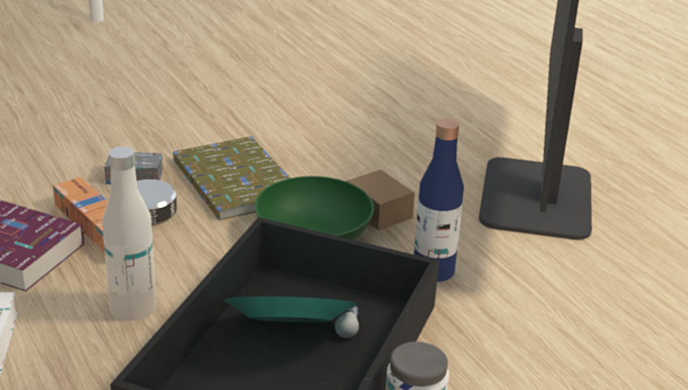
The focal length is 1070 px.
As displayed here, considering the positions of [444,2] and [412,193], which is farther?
[444,2]

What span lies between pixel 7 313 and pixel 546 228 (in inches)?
30.53

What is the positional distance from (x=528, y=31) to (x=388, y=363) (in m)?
1.254

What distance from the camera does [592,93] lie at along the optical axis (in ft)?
6.711

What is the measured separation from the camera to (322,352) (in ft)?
4.377

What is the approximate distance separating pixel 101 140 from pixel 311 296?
0.565 meters

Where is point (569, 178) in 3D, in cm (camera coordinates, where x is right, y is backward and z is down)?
(36.7, -173.1, -2.7)

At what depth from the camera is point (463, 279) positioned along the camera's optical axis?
1488 millimetres

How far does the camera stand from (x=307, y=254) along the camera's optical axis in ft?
4.775

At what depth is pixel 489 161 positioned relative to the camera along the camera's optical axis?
1770mm

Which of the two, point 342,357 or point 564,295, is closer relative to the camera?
point 342,357

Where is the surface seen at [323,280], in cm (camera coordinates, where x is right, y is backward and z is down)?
(-2.8, -146.6, 11.8)

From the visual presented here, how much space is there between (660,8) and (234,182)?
1.277 meters

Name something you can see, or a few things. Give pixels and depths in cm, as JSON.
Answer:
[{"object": "bottle", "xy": [440, 202], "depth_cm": 141.6}, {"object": "book", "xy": [229, 174], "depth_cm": 168.4}]

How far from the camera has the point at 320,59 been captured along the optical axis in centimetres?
213.3

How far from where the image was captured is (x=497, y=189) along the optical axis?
1.690 meters

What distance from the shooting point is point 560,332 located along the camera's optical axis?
4.568ft

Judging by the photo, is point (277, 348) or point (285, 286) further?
point (285, 286)
